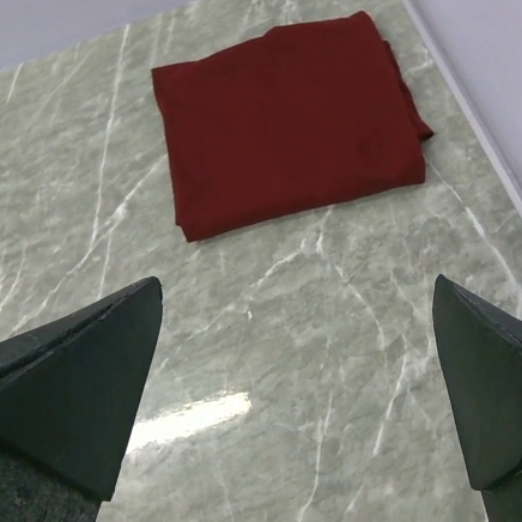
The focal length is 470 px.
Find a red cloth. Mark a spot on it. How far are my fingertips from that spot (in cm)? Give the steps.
Where the fingertips would meet: at (294, 290), depth ≈ 14.9 cm
Red cloth: at (297, 120), depth ≈ 46.6 cm
Ahead = object depth − fingertip depth = 46.6 − 14.9 = 31.7 cm
Right of the fingertips ≈ -0.8 cm
Down from the fingertips ≈ -12.9 cm
Distance = √(ahead² + right² + down²) = √(31.7² + (-0.8)² + (-12.9)²) = 34.2 cm
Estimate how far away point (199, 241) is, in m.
0.46
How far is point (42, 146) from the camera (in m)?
0.55
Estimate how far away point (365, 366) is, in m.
0.39
